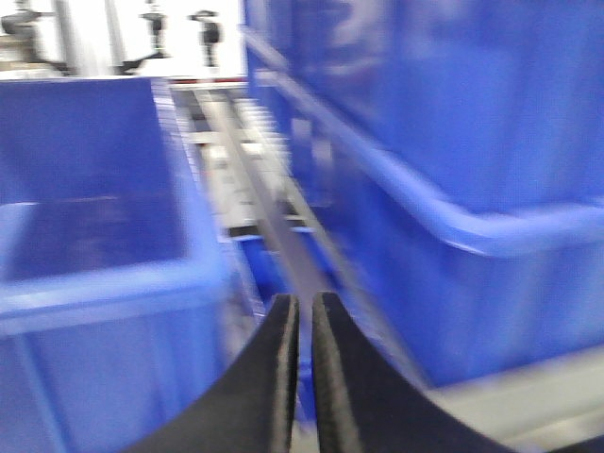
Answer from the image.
Q1. How far off is the metal rail at (283,247) from whoever took this picture, in cm?
A1. Around 52.7 cm.

Q2. How far off is the spot at pixel (480,245) from whoever took this picture, in cm?
A2. Around 30.9 cm.

Q3. How far off is the blue bin at (94,283) from whoever took this picture, in cm?
A3. Around 23.4 cm.

Q4. How far off is the spot at pixel (265,429) from whoever took this picture, in cm?
A4. Around 6.2 cm.

